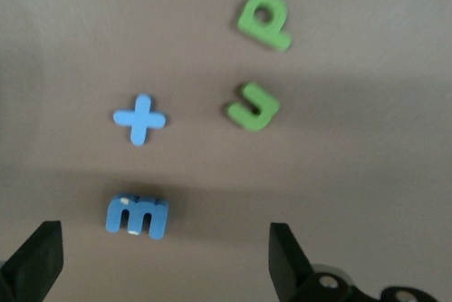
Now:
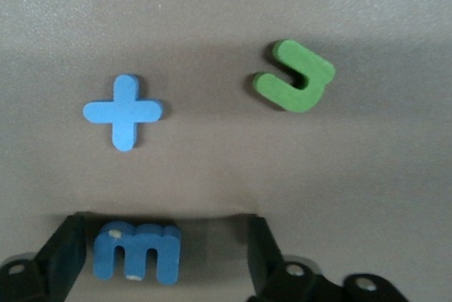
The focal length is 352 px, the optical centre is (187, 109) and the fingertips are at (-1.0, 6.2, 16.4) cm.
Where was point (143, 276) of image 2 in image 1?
[140, 232]
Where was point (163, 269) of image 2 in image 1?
[154, 228]
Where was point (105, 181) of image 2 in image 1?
[121, 164]
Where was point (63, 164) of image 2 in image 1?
[95, 150]
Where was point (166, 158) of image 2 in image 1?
[164, 152]
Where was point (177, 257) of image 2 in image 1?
[164, 220]
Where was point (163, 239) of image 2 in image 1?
[156, 207]
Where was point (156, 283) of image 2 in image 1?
[148, 237]
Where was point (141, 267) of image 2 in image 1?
[139, 225]
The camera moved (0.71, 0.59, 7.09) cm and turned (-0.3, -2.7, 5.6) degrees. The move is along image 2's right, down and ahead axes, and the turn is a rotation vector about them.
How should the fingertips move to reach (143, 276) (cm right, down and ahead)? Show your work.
Match in image 1: (140, 232)
Lens distortion: small
Without the rotation = (140, 232) rotated by (0.3, 2.7, -5.6) degrees = (169, 233)
Disparity in y = 233 - 276 = -43 px
Pixels from centre = 233 - 109 = 124 px
Depth = (focal length * move down - pixels from centre * move ahead) / disparity = (352 * 0.59 - 124 * 7.09) / (-43) = (207.68 - 879.16) / (-43) = -671.48 / (-43) = 15.6 cm
Right of the camera = (x - centre x) * depth / focal length = (143 - 187) * 15.6 / 352 = -1.9 cm
Down from the camera = (y - centre y) * depth / focal length = (276 - 109) * 15.6 / 352 = 7.4 cm
Offset = (right, down, depth) - fingertips = (-1.9, 7.4, 15.6) - (-1.0, 6.2, 16.4) = (-0.9, 1.2, -0.8) cm
Would the fingertips close on that exact spot? maybe
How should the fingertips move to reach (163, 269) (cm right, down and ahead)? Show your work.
Match in image 1: (154, 228)
Lens distortion: small
Without the rotation = (154, 228) rotated by (0.3, 2.7, -5.6) degrees = (182, 227)
Disparity in y = 227 - 269 = -42 px
Pixels from centre = 227 - 109 = 118 px
Depth = (focal length * move down - pixels from centre * move ahead) / disparity = (352 * 0.59 - 118 * 7.09) / (-42) = (207.68 - 836.62) / (-42) = -628.94 / (-42) = 15.0 cm
Right of the camera = (x - centre x) * depth / focal length = (163 - 187) * 15.0 / 352 = -1.0 cm
Down from the camera = (y - centre y) * depth / focal length = (269 - 109) * 15.0 / 352 = 6.8 cm
Offset = (right, down, depth) - fingertips = (-1.0, 6.8, 15.0) - (-1.0, 6.2, 16.4) = (0.0, 0.6, -1.4) cm
Would the fingertips close on that exact spot? yes
